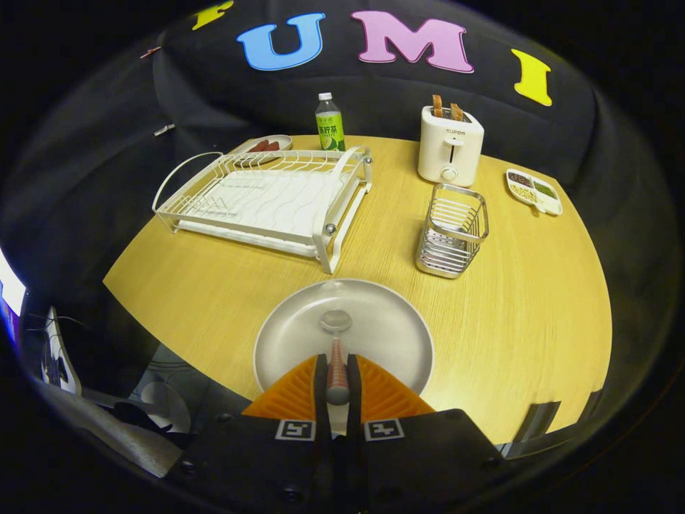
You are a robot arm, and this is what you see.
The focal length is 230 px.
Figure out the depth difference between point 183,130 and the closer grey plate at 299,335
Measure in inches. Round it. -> The extra depth of point 183,130 over the grey plate at 299,335 is 19 inches.
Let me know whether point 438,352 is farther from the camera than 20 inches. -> no
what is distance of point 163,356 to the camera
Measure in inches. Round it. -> The camera's distance to point 163,356 comes out to 39 inches.
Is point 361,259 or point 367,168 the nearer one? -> Comparing how far point 361,259 and point 367,168 are from the camera, the nearer is point 361,259.
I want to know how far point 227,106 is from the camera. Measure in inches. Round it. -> The distance from the camera to point 227,106 is 27 inches.
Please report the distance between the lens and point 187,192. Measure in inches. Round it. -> Looking through the camera, point 187,192 is about 19 inches away.
